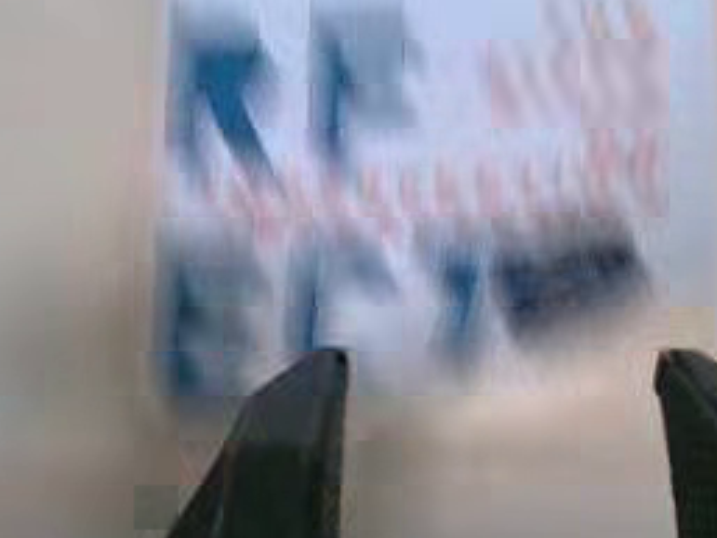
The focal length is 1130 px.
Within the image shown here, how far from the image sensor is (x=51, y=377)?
0.31 metres

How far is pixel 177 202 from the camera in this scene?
0.31m

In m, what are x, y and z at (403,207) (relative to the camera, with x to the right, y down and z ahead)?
(0.011, -0.016, 0.291)

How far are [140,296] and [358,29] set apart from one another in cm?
9.4

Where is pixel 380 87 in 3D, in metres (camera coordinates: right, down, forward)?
(0.006, -0.049, 0.301)

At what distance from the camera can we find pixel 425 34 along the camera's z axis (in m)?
0.30

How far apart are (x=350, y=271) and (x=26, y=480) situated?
107mm

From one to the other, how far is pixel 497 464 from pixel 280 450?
22.7 cm

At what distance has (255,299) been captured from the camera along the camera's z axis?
11.68 inches

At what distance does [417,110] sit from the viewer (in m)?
0.30

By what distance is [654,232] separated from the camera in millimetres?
278

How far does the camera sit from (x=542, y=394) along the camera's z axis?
29.6 cm

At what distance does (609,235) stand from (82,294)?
0.14 meters

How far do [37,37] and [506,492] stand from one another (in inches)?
7.31

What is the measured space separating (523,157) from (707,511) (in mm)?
198

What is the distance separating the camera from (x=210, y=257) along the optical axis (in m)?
0.30

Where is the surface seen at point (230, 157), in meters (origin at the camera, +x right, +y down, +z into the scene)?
(-0.035, -0.031, 0.308)

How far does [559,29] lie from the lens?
295 mm
